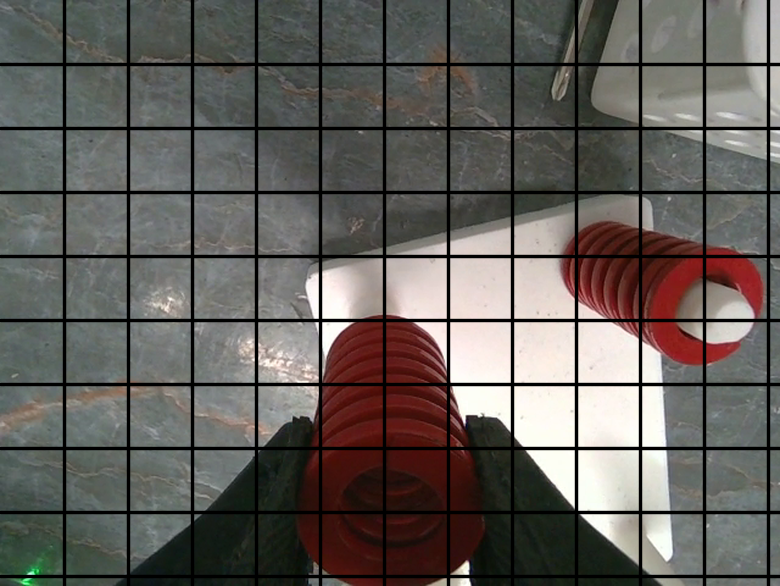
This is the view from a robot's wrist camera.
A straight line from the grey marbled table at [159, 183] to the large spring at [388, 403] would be 12.3 cm long.
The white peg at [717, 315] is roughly 1.6 cm across.
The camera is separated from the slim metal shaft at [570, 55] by 15.9 cm.
